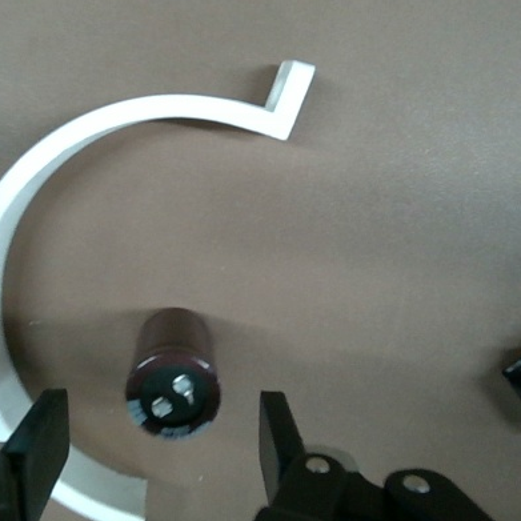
Sliding the capacitor straight sideways out of the frame, which way is the shorter trip, right or left?
[a] right
[b] left
b
If someone looks at this photo as it is, which side, right or left, should they search for the capacitor?
[a] left
[b] right
a
